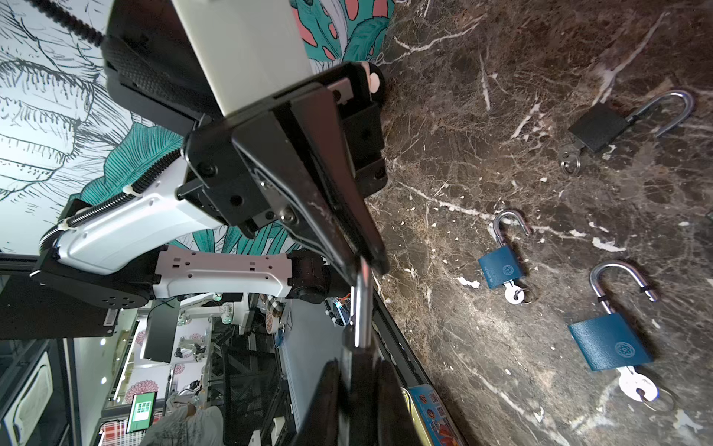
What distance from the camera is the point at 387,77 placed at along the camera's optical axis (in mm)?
536

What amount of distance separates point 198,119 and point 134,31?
50 mm

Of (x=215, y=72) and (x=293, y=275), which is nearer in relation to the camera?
(x=215, y=72)

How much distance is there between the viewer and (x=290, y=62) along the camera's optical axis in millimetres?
119

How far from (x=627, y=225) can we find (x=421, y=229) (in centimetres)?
22.5

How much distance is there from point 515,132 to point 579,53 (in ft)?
0.262

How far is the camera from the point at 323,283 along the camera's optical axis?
18.49 inches

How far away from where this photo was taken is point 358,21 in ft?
1.914

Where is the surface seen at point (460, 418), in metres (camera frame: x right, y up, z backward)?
(0.130, -0.212, -0.303)

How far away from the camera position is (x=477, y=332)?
29.9 centimetres

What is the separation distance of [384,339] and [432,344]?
104 mm

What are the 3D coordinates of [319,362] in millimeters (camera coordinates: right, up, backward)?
(-86, -307, -626)

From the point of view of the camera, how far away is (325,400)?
0.070 m

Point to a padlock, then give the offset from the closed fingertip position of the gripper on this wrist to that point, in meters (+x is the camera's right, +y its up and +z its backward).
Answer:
(361, 389), offset (0.003, 0.007, 0.020)

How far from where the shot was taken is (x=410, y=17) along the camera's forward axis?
0.492m

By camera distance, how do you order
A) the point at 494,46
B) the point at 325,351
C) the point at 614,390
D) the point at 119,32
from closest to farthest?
1. the point at 119,32
2. the point at 614,390
3. the point at 494,46
4. the point at 325,351

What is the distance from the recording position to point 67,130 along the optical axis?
489mm
